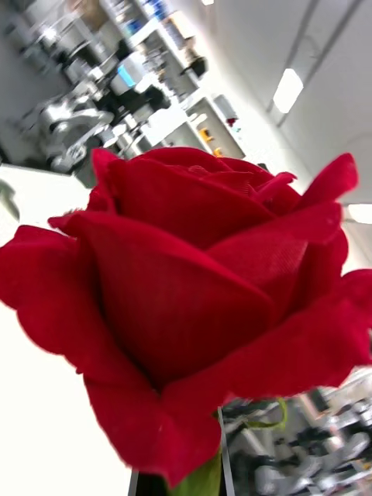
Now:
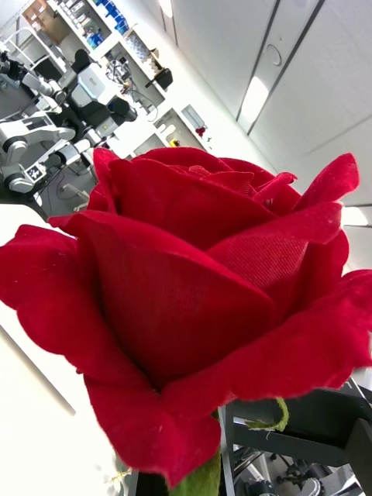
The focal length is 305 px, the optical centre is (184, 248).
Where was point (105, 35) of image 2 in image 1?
[143, 22]
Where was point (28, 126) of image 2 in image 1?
[72, 110]
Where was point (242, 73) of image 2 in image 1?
[277, 64]
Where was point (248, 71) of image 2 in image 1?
[282, 63]
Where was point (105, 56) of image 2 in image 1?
[142, 42]
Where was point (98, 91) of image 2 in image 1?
[137, 78]
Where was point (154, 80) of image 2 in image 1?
[188, 69]
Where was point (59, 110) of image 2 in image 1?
[100, 96]
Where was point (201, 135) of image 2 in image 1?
[231, 125]
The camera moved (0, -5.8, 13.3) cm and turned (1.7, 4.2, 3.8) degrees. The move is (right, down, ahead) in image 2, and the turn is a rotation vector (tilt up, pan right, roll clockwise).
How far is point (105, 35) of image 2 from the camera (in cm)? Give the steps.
Match in image 1: (143, 22)
Lens distortion: too large to triangulate
Depth ≈ 536.7 cm
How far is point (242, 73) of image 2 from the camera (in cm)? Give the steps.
Match in image 1: (277, 64)
Lens distortion: small
With the camera's turn undone = (277, 64) rotated by (-1.7, -4.2, -3.8) degrees = (240, 74)
Parallax in x = 240 - 242 = -2 px, too small to triangulate
Depth ≈ 409.5 cm
